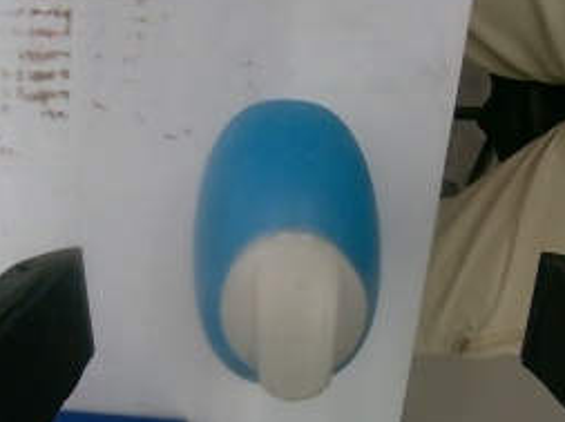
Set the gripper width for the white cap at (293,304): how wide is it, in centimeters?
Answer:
3.3 centimeters
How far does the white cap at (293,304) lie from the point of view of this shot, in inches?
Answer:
4.0 inches
